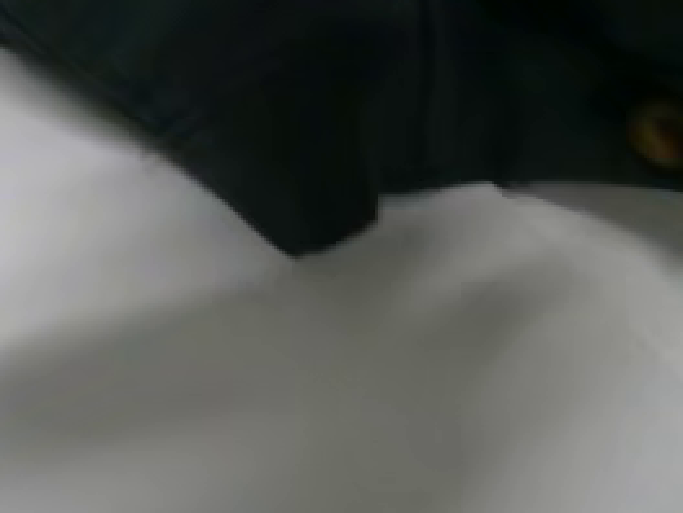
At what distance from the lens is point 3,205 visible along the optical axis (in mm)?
196

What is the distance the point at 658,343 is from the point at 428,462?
0.242 ft

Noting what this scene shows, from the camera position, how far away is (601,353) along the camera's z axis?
22.8cm

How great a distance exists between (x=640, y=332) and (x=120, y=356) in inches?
4.72

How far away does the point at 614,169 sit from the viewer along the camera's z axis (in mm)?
255

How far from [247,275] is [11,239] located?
0.152ft

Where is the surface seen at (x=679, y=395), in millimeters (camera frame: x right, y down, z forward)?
(73, 29, 228)

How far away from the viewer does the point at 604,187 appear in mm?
271

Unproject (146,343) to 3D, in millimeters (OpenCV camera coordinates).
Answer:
(-35, 15, 186)

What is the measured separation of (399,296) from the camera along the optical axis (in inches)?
8.55

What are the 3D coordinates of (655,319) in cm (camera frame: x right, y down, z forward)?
(7.2, 1.4, 24.2)

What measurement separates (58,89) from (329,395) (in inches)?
3.59

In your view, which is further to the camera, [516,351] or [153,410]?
[516,351]

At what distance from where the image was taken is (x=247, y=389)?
18.7 centimetres

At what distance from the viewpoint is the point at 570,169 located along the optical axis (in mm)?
254

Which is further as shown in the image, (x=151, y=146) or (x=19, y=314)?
(x=151, y=146)

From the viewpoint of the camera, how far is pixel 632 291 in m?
0.246

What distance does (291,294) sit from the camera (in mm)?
206

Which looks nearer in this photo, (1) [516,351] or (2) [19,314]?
(2) [19,314]

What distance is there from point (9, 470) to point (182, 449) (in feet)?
0.093

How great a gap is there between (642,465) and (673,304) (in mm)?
51
